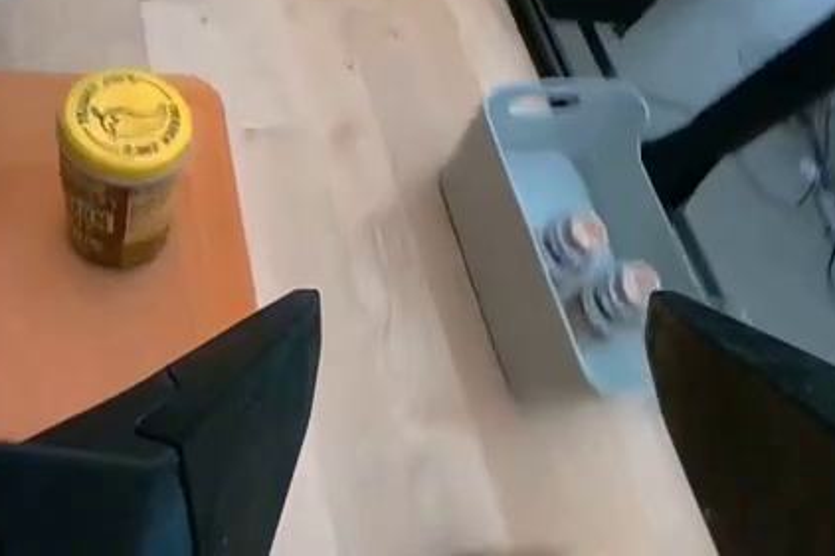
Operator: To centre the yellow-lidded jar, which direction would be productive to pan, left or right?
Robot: left
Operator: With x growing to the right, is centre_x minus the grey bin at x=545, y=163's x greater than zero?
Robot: no
